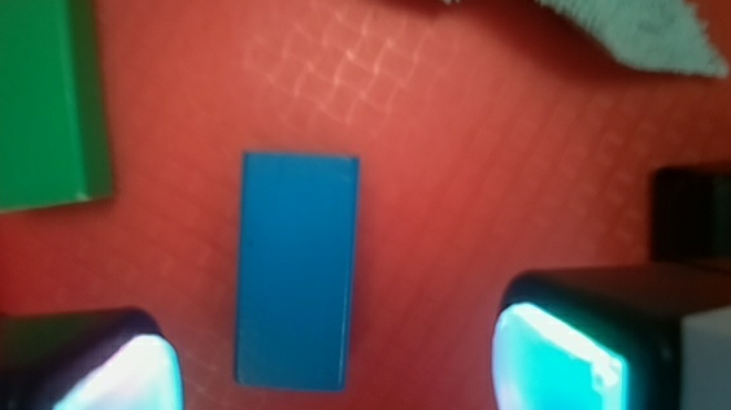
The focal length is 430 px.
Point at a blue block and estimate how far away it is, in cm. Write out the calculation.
Location: (297, 269)
Edge pixels: (290, 389), (302, 153)
Span in pixels = sqrt((302 - 290)**2 + (389 - 153)**2) = 236 px
Real span ~ 6.1 cm
Distance = focal length * real span / span in pixels = 430 * 6.1 / 236 = 11.1 cm
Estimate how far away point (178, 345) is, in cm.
12.5
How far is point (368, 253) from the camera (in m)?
0.124
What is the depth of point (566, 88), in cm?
12.3
